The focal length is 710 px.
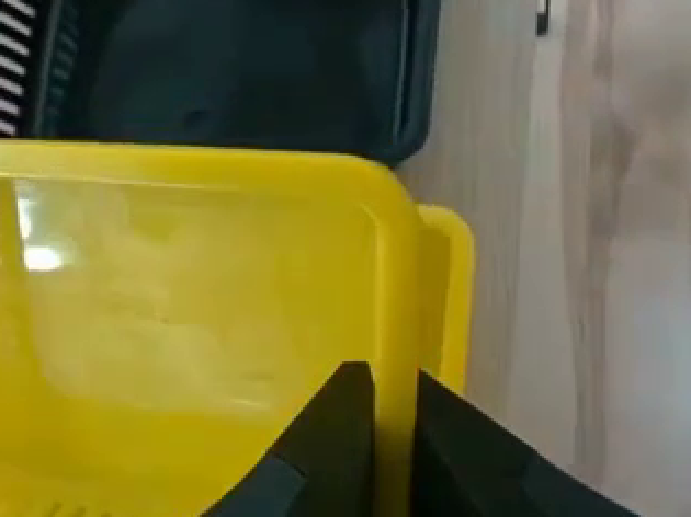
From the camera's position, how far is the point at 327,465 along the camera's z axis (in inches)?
2.79

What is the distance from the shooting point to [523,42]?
1.169ft

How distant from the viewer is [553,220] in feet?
1.115

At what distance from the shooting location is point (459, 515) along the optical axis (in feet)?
0.222

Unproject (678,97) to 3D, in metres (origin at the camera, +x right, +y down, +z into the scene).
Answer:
(0.154, -0.074, 0.335)

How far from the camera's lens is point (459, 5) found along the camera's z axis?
0.367 metres

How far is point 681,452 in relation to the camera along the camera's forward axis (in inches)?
12.27

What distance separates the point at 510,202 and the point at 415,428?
0.904 ft

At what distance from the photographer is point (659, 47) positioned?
1.118 ft

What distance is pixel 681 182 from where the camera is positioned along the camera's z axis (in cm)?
32.9

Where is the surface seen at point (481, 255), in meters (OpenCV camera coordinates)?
(0.065, -0.001, 0.345)

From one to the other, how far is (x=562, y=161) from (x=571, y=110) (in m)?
0.025

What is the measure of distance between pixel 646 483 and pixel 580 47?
205 mm

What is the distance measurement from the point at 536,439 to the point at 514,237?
0.094m

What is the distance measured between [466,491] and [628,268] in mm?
288

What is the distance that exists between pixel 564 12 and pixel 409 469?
32.1 cm

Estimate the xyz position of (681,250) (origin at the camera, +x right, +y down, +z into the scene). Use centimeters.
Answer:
(15.0, -0.3, 32.4)

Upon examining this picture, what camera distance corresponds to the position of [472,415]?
0.086 m
